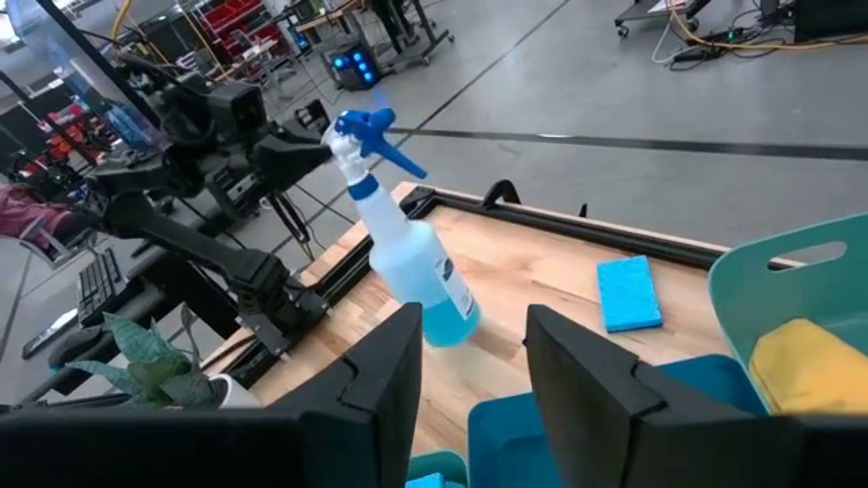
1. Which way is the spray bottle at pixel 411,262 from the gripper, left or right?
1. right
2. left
2
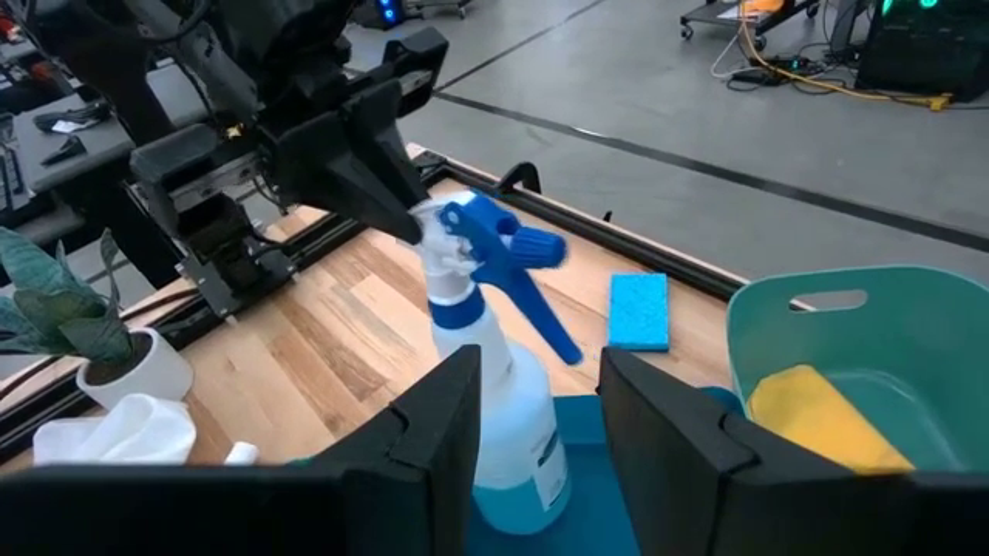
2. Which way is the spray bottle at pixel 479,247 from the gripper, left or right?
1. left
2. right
1
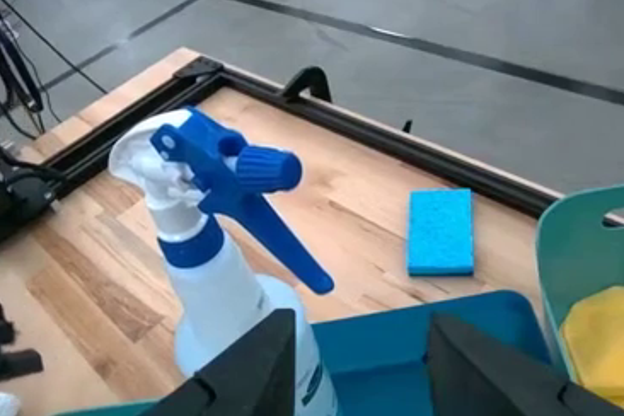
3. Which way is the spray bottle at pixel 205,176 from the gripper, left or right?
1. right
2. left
2
